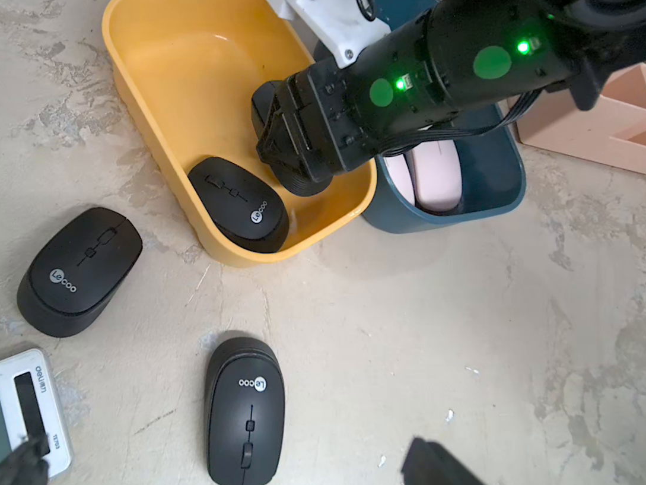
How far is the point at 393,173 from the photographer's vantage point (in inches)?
15.81

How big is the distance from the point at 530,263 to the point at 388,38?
33.6 centimetres

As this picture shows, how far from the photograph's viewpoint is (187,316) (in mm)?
303

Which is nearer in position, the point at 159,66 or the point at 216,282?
the point at 216,282

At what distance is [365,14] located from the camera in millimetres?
259

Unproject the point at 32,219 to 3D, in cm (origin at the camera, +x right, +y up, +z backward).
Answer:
(-22.3, 1.6, -26.7)

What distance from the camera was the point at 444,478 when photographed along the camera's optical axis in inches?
3.54

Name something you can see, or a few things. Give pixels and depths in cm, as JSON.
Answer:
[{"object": "pale pink mice", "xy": [433, 179], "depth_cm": 42.4}]

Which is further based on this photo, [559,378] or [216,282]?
[559,378]

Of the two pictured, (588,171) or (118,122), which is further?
(588,171)

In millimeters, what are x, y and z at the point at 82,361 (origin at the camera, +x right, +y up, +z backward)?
(-173, -81, -258)

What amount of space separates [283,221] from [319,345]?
0.343 ft

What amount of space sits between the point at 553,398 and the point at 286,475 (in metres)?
0.28

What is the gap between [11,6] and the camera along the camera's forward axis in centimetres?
30.4

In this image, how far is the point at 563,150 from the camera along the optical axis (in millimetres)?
570

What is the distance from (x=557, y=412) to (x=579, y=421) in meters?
0.03

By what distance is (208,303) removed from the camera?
0.31 meters

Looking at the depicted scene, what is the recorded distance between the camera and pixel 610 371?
1.610ft
